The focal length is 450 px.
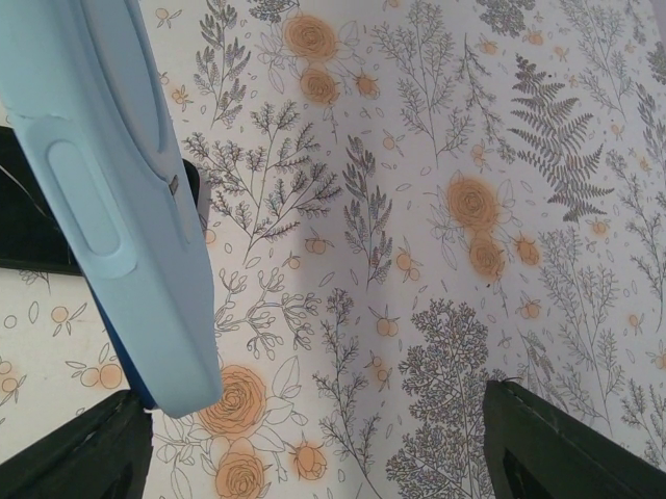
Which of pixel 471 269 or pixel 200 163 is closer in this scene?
pixel 200 163

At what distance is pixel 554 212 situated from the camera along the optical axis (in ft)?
1.197

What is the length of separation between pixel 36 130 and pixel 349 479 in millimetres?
249

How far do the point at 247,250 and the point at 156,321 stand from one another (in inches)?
7.55

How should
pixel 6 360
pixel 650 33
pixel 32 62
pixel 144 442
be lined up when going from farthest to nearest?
1. pixel 650 33
2. pixel 6 360
3. pixel 144 442
4. pixel 32 62

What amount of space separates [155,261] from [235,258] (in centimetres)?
19.0

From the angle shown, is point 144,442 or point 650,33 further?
point 650,33

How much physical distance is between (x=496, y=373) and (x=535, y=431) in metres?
0.252

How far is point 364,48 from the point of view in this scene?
34.5cm

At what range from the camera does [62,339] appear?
225mm

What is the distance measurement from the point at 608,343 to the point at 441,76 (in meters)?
0.244

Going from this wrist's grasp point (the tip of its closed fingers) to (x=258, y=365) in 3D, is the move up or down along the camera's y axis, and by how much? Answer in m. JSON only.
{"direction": "down", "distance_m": 0.032}

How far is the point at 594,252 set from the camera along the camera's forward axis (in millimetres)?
368

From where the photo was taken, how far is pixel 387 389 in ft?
0.912

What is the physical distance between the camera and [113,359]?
0.757 feet

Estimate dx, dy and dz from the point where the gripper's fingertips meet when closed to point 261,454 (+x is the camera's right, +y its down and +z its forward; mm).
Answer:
(-37, 79, 148)

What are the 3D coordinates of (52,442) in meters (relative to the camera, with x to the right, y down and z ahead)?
(-0.044, 0.030, 0.067)

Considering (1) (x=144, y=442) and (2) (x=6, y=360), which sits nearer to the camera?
(1) (x=144, y=442)

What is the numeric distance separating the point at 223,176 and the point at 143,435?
0.208 meters

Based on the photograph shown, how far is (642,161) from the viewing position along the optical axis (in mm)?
419

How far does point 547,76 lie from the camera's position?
407 mm

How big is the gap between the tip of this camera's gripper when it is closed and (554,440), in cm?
4.5

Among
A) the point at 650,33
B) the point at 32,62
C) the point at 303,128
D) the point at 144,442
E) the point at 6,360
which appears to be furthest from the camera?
the point at 650,33

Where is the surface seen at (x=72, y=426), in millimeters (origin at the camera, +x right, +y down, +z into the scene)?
(-44, 30, 72)

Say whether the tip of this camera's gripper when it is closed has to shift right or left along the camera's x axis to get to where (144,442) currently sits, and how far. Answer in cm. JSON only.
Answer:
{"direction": "left", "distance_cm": 3.7}

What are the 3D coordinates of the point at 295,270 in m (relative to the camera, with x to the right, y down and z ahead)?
(-0.024, 0.013, 0.278)

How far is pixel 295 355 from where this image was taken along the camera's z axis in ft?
0.866
